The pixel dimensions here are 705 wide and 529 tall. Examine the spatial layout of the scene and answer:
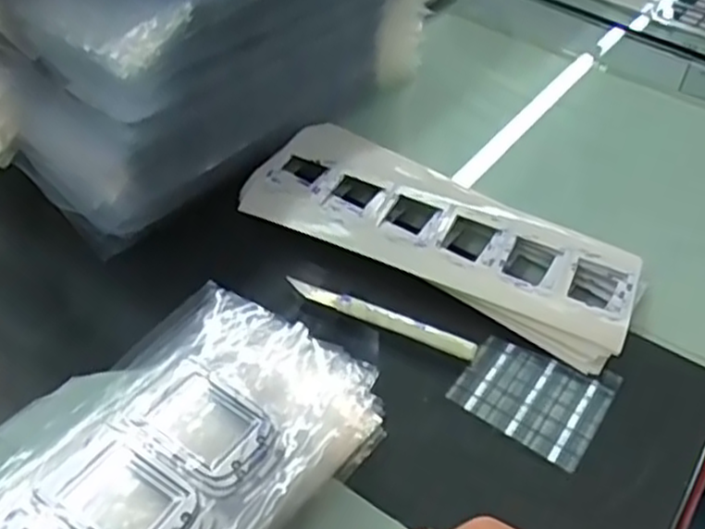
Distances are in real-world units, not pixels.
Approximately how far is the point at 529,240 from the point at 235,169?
0.190 metres

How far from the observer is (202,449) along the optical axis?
0.279 m

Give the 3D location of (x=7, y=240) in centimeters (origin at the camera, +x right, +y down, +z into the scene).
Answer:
(-23.2, -1.6, 49.4)

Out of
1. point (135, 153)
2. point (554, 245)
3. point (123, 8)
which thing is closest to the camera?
point (123, 8)

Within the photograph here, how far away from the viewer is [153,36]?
354 mm

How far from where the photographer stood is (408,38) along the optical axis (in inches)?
22.97

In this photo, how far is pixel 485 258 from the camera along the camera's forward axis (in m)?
0.428

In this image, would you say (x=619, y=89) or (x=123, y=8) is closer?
(x=123, y=8)

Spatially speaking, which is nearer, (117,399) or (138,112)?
(117,399)

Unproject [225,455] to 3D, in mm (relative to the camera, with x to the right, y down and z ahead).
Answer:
(-48, 72, 276)

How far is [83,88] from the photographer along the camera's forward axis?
38.0 centimetres

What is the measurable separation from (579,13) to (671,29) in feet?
0.284

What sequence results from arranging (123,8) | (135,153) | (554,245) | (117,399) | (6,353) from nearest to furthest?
(117,399), (123,8), (135,153), (554,245), (6,353)

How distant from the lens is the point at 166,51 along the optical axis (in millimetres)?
366

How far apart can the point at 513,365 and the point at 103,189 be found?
0.782 feet

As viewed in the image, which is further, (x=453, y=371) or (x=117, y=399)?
(x=453, y=371)

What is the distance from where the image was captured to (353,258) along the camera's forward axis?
1.397ft

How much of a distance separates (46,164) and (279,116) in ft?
0.502

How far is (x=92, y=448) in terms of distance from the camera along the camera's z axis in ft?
0.893

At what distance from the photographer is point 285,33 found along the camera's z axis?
45.8cm

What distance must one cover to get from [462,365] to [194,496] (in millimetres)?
170

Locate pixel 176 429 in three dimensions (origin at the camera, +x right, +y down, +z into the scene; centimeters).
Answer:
(-6.8, 6.4, 28.3)

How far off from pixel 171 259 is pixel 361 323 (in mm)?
140
